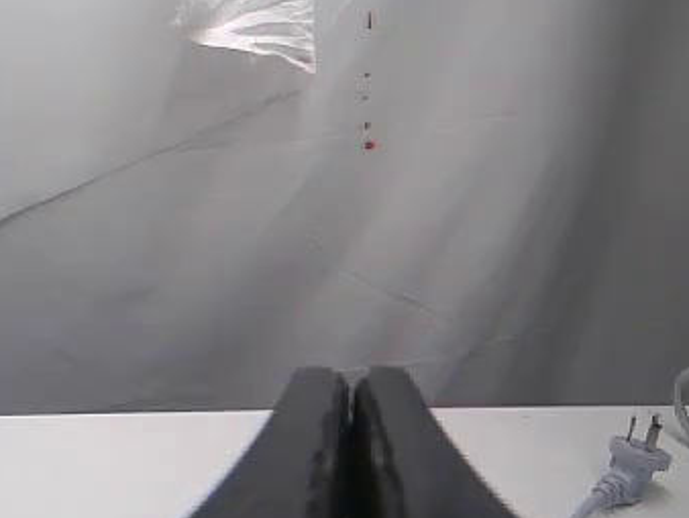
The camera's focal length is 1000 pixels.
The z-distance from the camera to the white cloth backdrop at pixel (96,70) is 92.0 cm.
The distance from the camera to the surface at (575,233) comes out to 105.7 cm.
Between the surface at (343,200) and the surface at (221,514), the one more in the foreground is the surface at (221,514).
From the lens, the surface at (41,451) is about 66.6 cm away.
